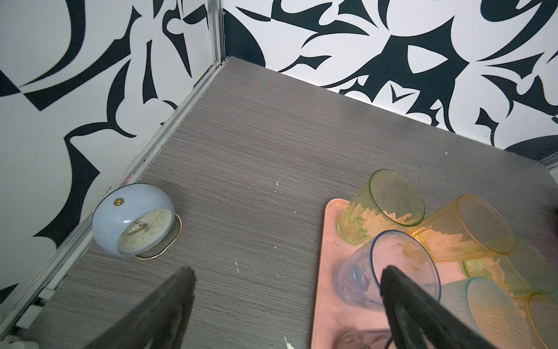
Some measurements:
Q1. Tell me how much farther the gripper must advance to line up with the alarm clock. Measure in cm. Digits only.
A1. 13.1

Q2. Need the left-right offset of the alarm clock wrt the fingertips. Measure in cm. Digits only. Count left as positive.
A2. 18.3

